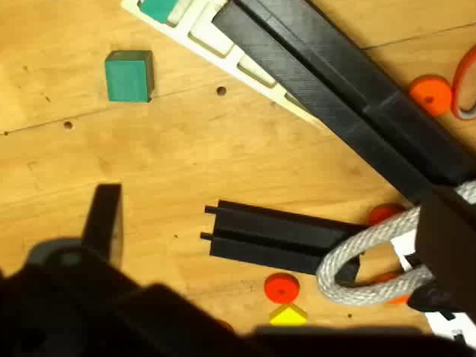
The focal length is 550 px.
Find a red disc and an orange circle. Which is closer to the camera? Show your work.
Red disc: pixel (282, 286), depth ≈ 59.7 cm
Orange circle: pixel (429, 89), depth ≈ 47.6 cm
Compare the depths: 47.6 < 59.7
Answer: orange circle
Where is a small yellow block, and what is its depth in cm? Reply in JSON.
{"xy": [289, 315], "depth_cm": 61.6}
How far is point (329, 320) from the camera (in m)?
0.622
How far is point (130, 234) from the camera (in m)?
0.610
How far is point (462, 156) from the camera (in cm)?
47.2
